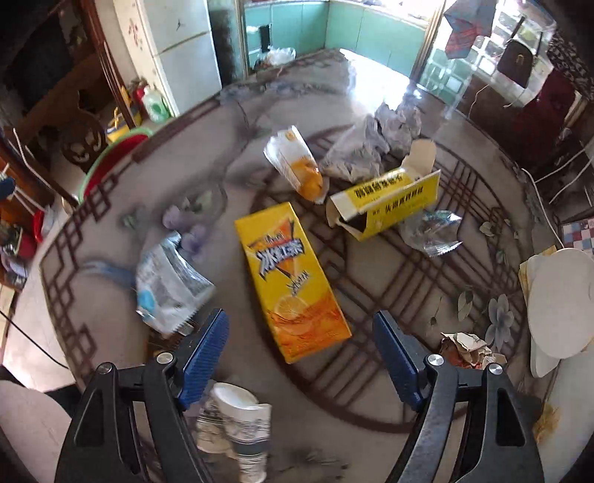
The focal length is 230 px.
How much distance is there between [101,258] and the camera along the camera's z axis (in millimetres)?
223

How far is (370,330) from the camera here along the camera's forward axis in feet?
0.67

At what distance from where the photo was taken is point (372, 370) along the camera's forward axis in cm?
18.9

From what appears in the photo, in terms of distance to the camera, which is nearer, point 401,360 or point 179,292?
point 401,360

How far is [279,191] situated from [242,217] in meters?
0.05

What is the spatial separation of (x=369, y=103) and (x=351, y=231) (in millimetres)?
277

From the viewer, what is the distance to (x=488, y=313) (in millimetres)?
207

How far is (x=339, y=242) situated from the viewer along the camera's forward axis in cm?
23.6

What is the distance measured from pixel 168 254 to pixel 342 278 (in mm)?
190

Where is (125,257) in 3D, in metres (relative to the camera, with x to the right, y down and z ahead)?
(-0.213, 0.008, 0.224)

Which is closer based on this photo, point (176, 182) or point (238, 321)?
point (238, 321)

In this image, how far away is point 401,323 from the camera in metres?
0.21

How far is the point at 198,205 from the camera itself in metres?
0.25

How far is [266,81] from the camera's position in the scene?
0.36 m

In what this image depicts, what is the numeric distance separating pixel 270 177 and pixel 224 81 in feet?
6.55

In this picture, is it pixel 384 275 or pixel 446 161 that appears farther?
pixel 446 161

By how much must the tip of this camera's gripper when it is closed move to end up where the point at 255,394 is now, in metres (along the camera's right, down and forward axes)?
(-0.041, 0.095, 0.051)

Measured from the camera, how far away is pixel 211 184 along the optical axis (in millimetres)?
261

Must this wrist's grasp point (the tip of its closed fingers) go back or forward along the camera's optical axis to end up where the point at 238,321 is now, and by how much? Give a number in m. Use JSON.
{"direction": "forward", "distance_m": 0.076}

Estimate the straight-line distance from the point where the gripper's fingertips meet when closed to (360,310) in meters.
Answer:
0.10

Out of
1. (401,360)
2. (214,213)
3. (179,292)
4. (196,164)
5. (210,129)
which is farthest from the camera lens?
(210,129)

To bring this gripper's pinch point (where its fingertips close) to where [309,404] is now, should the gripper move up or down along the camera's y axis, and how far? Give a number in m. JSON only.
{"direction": "down", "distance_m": 0.104}

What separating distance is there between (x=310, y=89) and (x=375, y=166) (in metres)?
0.21

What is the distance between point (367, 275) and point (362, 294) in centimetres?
2.1

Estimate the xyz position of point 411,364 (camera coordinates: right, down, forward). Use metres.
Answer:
(0.041, 0.041, 0.069)

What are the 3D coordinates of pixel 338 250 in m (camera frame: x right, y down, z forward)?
(0.041, -0.001, 0.232)

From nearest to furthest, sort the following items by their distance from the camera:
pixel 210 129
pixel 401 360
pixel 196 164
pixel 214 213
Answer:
pixel 401 360 < pixel 214 213 < pixel 196 164 < pixel 210 129
